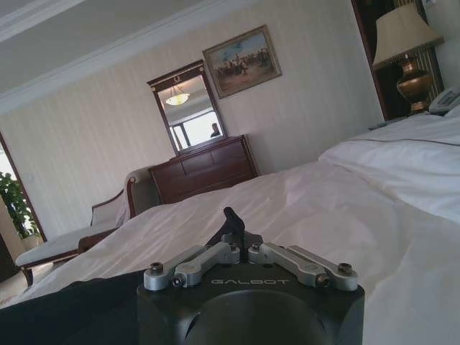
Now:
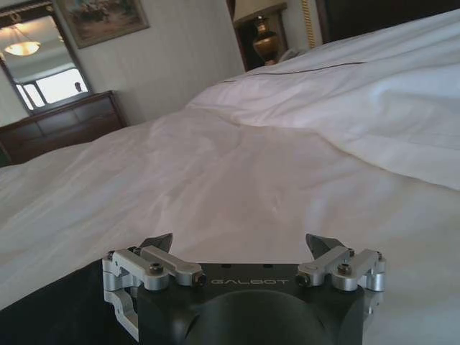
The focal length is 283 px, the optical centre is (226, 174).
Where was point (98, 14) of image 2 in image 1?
[238, 68]
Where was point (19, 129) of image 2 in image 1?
[168, 167]
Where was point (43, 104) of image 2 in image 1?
[187, 146]
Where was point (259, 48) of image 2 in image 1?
[404, 89]
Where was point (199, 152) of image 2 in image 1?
[354, 241]
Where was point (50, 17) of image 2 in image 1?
[201, 76]
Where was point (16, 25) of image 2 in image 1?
[176, 84]
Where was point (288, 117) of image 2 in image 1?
out of view
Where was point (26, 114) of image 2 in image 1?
[174, 155]
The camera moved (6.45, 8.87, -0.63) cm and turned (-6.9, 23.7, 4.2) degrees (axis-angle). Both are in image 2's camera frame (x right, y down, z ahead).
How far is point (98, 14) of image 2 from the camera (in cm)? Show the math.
Match in image 1: (238, 68)
Lens distortion: small
Without the rotation = (238, 68) rotated by (6.9, -23.7, -4.2) degrees = (102, 20)
Parallax in y = 20 - 14 = 6 px, too small to triangulate
Depth ≈ 294.5 cm
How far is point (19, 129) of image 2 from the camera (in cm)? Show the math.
Match in image 1: (168, 167)
Lens distortion: small
Without the rotation = (168, 167) rotated by (6.9, -23.7, -4.2) degrees = (22, 137)
Parallax in y = 137 - 129 = 8 px, too small to triangulate
Depth ≈ 262.3 cm
